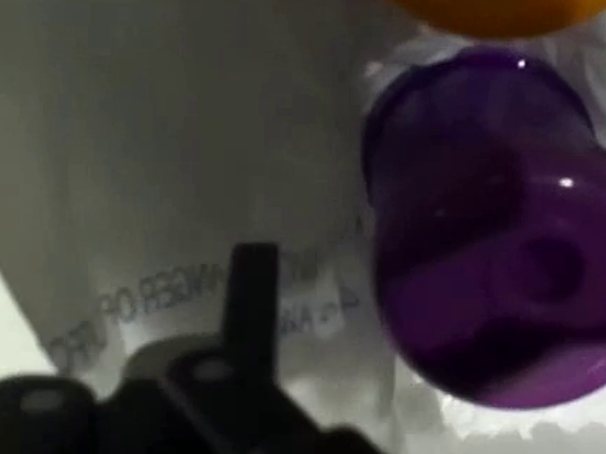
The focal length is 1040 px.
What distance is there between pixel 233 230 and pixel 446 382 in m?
0.04

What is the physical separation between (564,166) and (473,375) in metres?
0.04

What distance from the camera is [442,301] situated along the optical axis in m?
0.16

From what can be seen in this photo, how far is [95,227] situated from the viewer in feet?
0.49

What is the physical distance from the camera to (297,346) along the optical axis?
0.554 feet

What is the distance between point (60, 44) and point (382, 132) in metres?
0.07

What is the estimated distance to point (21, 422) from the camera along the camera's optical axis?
11.1 centimetres

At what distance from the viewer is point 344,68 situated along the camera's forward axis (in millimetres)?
168

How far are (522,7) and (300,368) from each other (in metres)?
0.07

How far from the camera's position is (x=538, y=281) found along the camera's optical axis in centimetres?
15.5

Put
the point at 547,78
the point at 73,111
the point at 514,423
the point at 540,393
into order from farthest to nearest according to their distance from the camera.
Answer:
the point at 514,423 → the point at 547,78 → the point at 540,393 → the point at 73,111

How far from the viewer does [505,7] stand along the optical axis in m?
0.13

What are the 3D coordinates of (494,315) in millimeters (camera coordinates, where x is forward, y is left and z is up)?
(157, -29, -13)

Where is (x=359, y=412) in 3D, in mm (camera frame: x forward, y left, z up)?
(182, -10, -32)

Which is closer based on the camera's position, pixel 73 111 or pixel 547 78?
pixel 73 111

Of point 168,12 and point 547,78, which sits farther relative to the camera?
point 547,78

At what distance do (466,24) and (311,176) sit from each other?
0.132 ft

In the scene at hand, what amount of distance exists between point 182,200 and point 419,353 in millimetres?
43

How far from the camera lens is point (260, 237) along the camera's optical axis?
160 mm

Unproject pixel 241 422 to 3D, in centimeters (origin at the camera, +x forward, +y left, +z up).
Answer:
(11.2, 0.6, -2.1)

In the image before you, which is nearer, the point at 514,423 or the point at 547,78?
the point at 547,78

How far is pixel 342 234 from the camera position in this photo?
16.8cm

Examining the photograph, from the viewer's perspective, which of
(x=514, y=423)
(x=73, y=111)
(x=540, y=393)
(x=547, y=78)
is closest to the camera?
(x=73, y=111)
